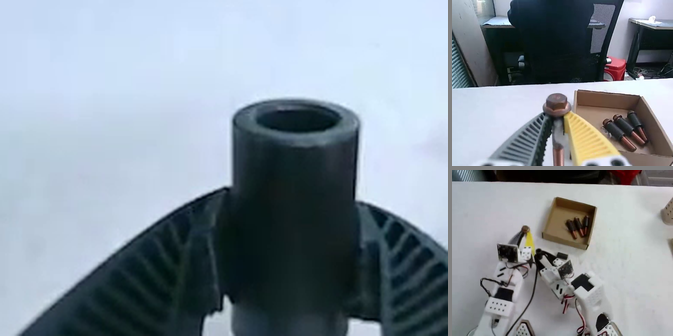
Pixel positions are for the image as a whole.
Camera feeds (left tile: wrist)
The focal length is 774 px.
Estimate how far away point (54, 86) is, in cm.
29.7
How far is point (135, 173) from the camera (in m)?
0.247
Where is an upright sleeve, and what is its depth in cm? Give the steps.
Pixel: (294, 195)
Edge pixels: (227, 227), (358, 230)
Size in pixels = sqrt((358 - 227)**2 + (230 - 227)**2) = 131 px
Physical size ~ 2.1 cm
Distance = focal length * physical size / size in pixels = 774 * 2.1 / 131 = 12.4 cm
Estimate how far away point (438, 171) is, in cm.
24.4
